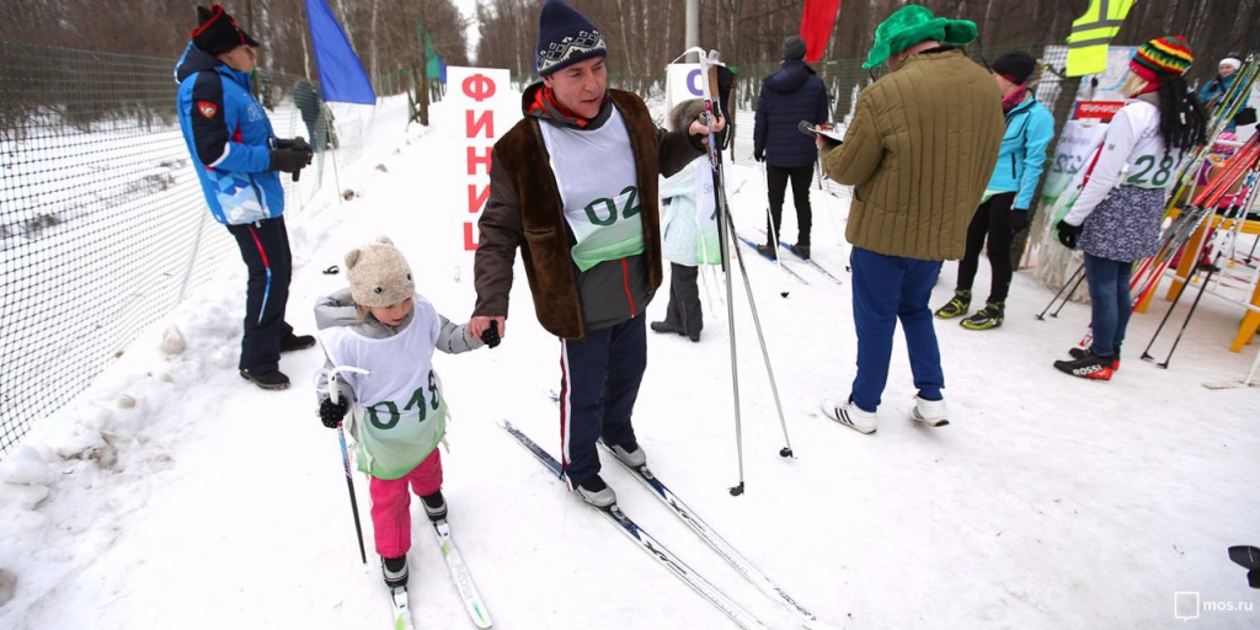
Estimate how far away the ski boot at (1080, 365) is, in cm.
350.2
